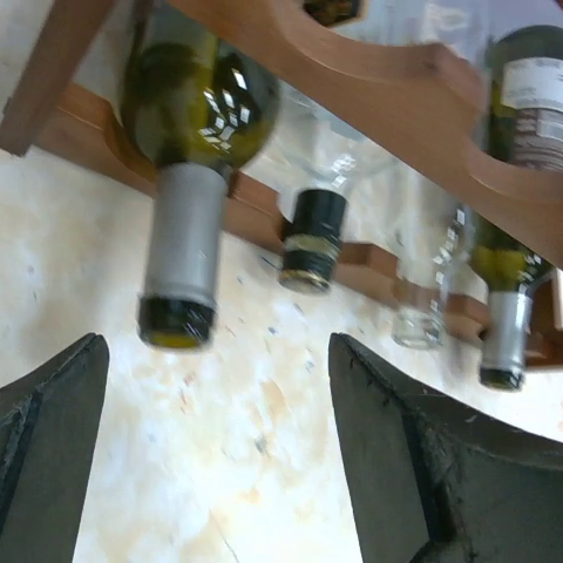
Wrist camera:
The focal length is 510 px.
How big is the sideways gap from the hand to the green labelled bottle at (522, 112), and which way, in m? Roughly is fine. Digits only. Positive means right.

0.23

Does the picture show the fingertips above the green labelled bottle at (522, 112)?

no

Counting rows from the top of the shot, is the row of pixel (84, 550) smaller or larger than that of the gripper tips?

larger

